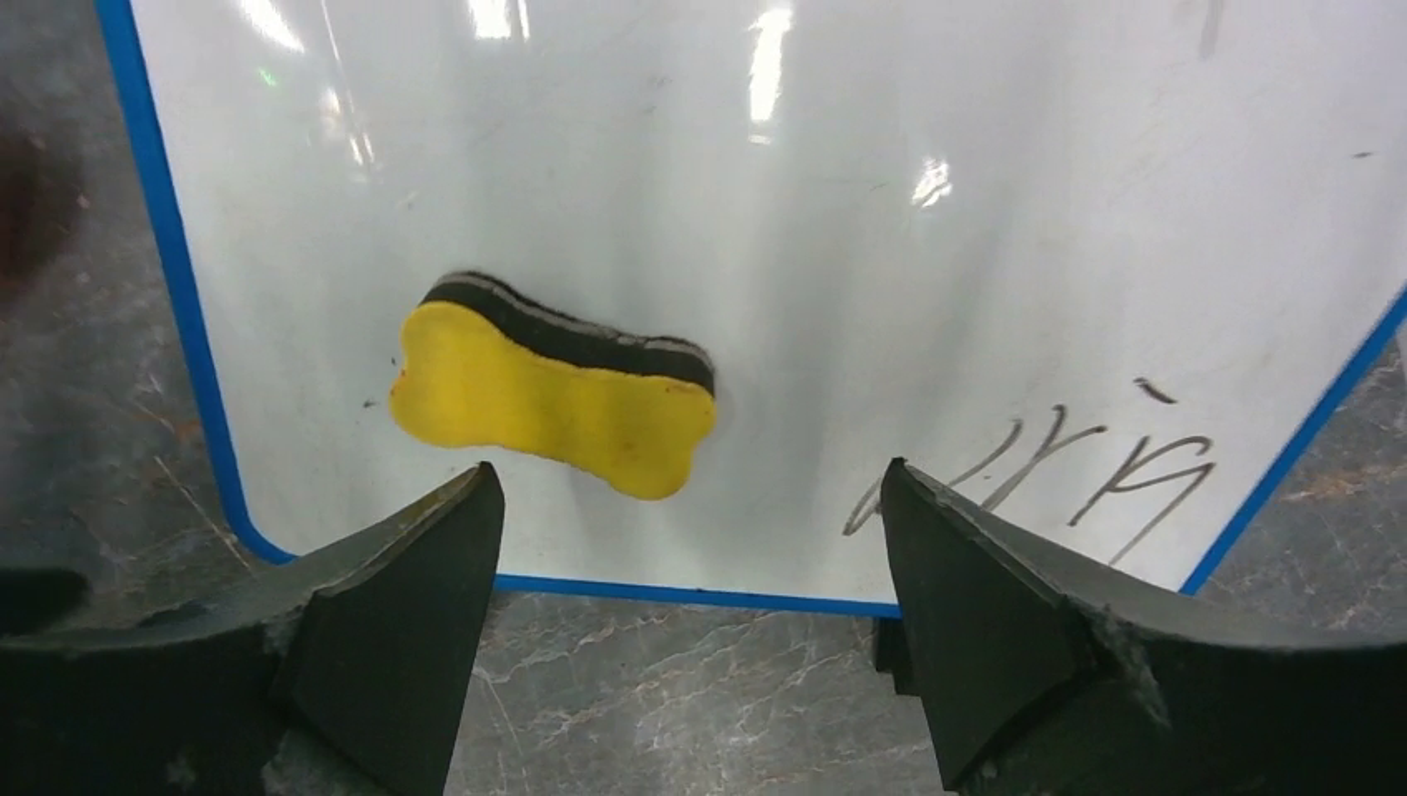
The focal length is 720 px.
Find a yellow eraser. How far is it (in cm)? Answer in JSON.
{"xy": [548, 398], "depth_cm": 16.6}
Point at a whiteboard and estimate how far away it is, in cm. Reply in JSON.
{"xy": [830, 199], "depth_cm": 15.6}
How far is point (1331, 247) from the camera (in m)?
0.17
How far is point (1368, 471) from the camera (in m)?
0.30
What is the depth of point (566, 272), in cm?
16.4
